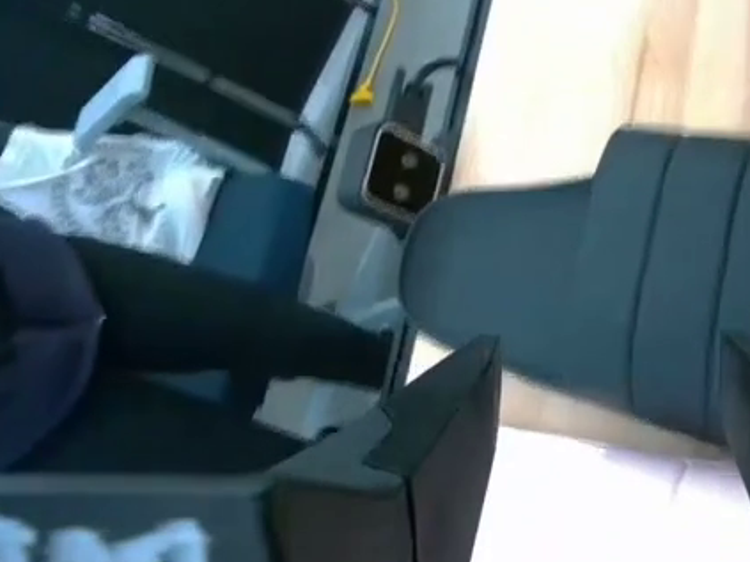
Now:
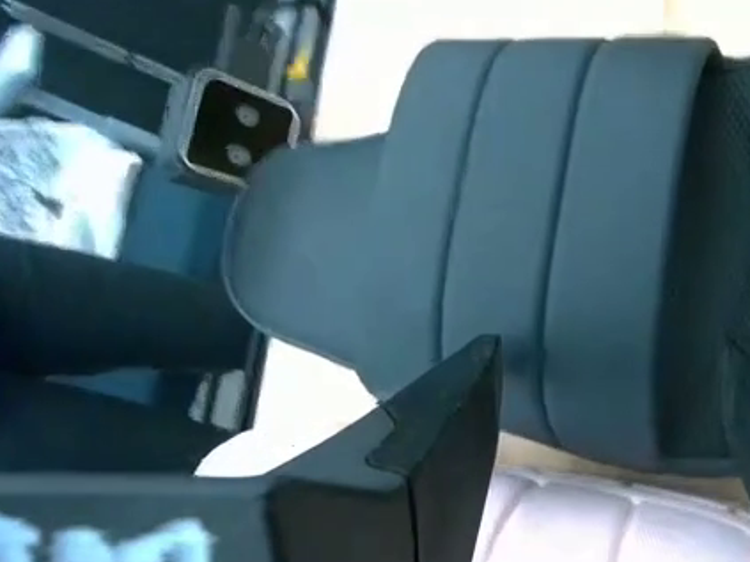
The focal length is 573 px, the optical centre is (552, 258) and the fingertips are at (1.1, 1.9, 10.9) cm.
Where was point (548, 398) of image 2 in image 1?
[713, 399]
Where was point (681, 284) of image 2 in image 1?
out of view
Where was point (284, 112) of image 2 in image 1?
[435, 159]
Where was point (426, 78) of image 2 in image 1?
[620, 160]
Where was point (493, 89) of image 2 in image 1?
[674, 171]
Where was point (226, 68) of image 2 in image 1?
[391, 120]
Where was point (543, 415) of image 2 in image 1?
[709, 413]
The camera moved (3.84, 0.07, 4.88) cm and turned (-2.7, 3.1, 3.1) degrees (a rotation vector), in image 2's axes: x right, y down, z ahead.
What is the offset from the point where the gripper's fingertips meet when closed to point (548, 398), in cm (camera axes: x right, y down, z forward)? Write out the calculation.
Match in image 1: (713, 399)
Lens distortion: small
Without the rotation = (713, 399) rotated by (2.7, -3.1, -3.1) degrees = (685, 361)
Shift in x = 685 - 548 = 137 px
Pixels from centre = 685 - 552 = 133 px
Depth = (focal length * move right - pixels from centre * move ahead) / shift = (573 * 3.84 - 133 * 4.88) / 137 = (2200.32 - 649.04) / 137 = 1551.28 / 137 = 11.3 cm
Right of the camera = (x - centre x) * depth / focal length = (548 - 552) * 11.3 / 573 = -0.1 cm
Down from the camera = (y - centre y) * depth / focal length = (398 - 258) * 11.3 / 573 = 2.8 cm
Offset = (right, down, depth) - fingertips = (-0.1, 2.8, 11.3) - (1.1, 1.9, 10.9) = (-1.2, 0.9, 0.4) cm
Between the fingers? yes
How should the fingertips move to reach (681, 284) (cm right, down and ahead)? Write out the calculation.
Match in image 1: out of view, so can't triangulate
Depth ≈ 11.1 cm
Right of the camera = (x - centre x) * depth / focal length = (681 - 552) * 11.1 / 573 = 2.5 cm
Down from the camera = (y - centre y) * depth / focal length = (284 - 258) * 11.1 / 573 = 0.5 cm
Offset = (right, down, depth) - fingertips = (2.5, 0.5, 11.1) - (1.1, 1.9, 10.9) = (1.4, -1.4, 0.2) cm
Between the fingers? maybe
